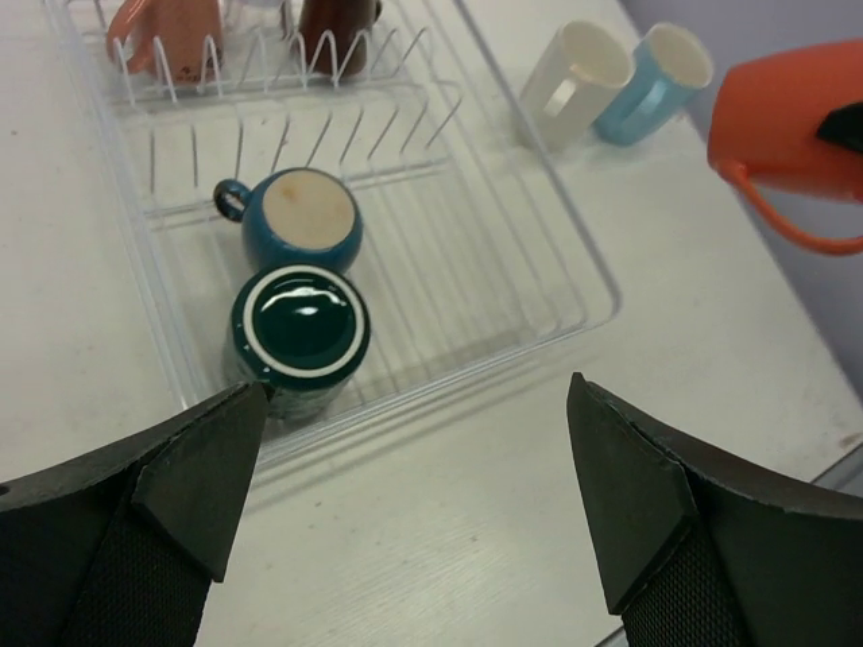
<question>Does a rightward nudge carry the dark green cup toward the centre or away from the centre of the image?</question>
<answer>Toward the centre</answer>
<question>If this photo were flipped horizontally, which side would the dark green cup be on, left or right?</question>
<answer>Right</answer>
